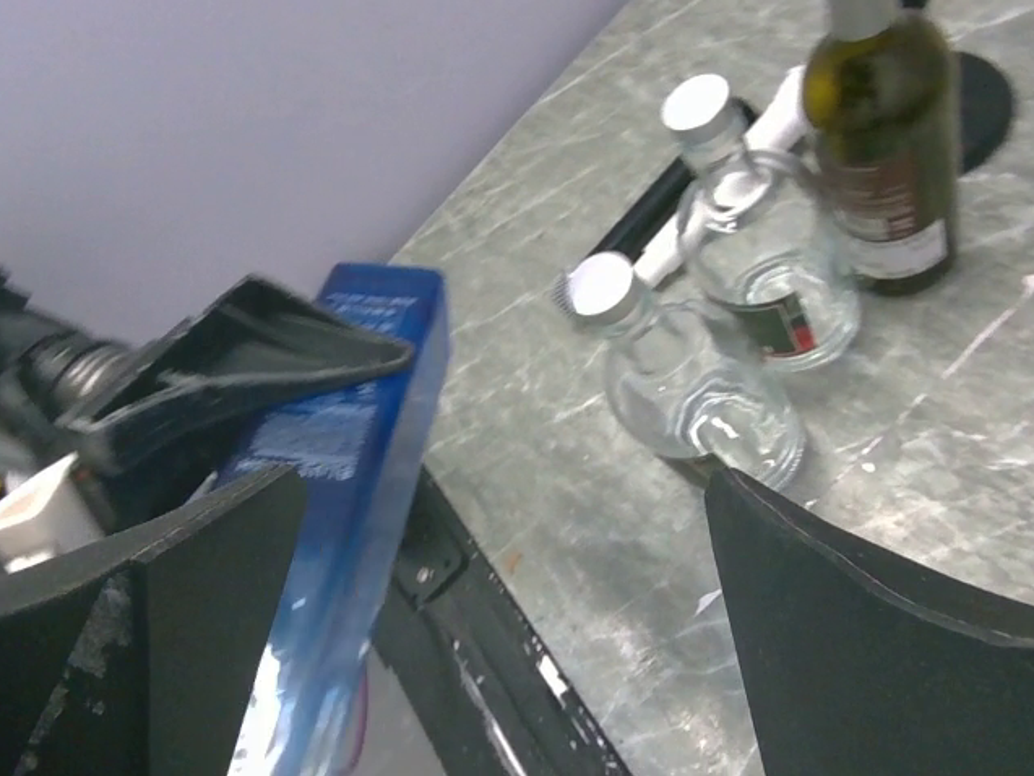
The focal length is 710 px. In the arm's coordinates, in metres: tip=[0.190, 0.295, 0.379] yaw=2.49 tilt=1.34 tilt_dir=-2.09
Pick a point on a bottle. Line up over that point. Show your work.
Bottle: at (880, 85)
Where the gripper would land: (817, 635)
Error right in the image ≈ 0.100 m
Error up in the image ≈ 0.232 m
Image right, in the arm's axes = (cos(yaw), sin(yaw)) = (cos(2.49), sin(2.49)) = (-0.795, 0.606)
Image up, in the arm's axes = (-sin(yaw), cos(yaw)) = (-0.606, -0.795)
Move = error right × image right + error up × image up = 0.100 × (-0.795, 0.606) + 0.232 × (-0.606, -0.795) = (-0.220, -0.124) m
New position = tip + move = (0.190, 0.295) + (-0.220, -0.124) = (-0.030, 0.171) m
Distance to move = √((-0.220)² + (-0.124)²) = 0.253 m
Lined up before the move (within 0.02 m)? 0.253 ≥ 0.02, so no
